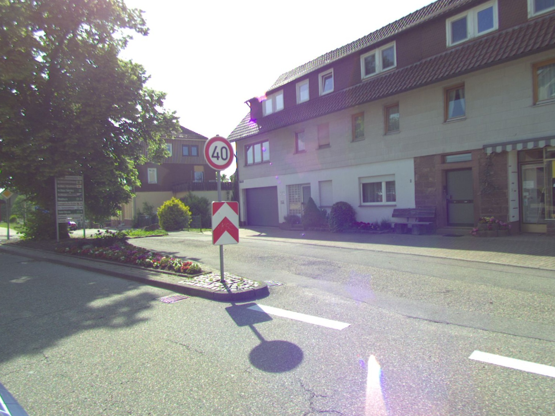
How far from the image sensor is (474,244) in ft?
34.9

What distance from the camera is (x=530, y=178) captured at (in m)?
12.5

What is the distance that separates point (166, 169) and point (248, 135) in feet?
85.5

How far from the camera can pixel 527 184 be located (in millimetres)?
11807

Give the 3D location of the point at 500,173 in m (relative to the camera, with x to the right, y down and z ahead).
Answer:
(7.24, -1.09, 11.85)

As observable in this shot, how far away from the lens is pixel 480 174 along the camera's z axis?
40.4ft

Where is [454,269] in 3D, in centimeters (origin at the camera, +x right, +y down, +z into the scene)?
(367, 124, 763)

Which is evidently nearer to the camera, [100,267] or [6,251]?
[100,267]

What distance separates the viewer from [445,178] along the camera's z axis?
13.6m

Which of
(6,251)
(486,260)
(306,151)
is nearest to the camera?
(486,260)

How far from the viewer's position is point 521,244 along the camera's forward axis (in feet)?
32.9

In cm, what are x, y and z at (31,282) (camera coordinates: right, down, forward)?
(-545, 160, 839)

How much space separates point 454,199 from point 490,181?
1.55 m

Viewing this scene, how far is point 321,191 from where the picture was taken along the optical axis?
18.6m

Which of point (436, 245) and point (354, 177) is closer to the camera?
point (436, 245)

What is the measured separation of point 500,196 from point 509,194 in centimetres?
28

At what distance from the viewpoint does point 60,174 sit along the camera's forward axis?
14083 mm

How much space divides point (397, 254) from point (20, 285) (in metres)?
8.90

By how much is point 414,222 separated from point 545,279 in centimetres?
811

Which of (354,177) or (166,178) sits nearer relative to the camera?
(354,177)

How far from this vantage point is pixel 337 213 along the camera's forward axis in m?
16.4

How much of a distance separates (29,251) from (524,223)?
17.3 metres

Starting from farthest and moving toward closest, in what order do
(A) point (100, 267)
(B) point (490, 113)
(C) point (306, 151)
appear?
(C) point (306, 151) → (B) point (490, 113) → (A) point (100, 267)
